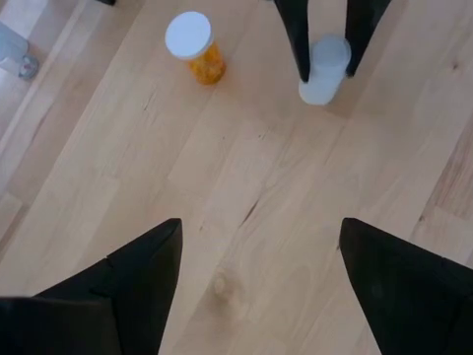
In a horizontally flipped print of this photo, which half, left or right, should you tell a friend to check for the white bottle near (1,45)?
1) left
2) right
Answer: 2) right
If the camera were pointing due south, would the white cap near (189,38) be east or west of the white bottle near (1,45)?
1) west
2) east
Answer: 1) west
